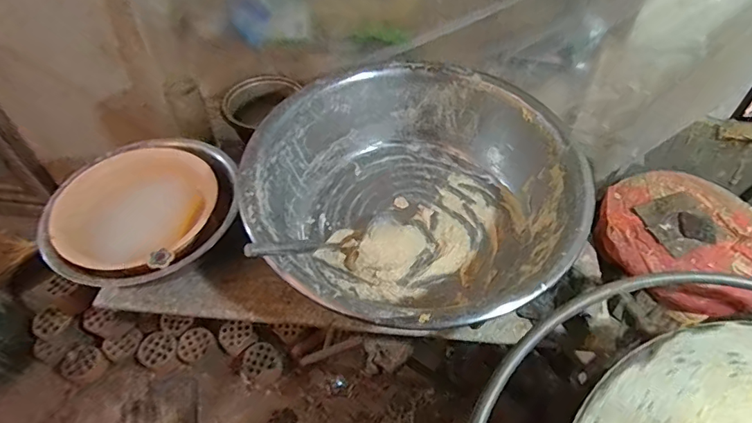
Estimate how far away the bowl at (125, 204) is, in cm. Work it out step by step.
Opposite edges: (43, 260), (235, 164)
Actual size ≈ 39.5 cm
Apparent size = √((235 - 43)² + (260 - 164)²) = 215 px
Focal length ≈ 470 px
Distance = focal length × actual size / apparent size = 470 × 39.5 / 215 = 86.3 cm
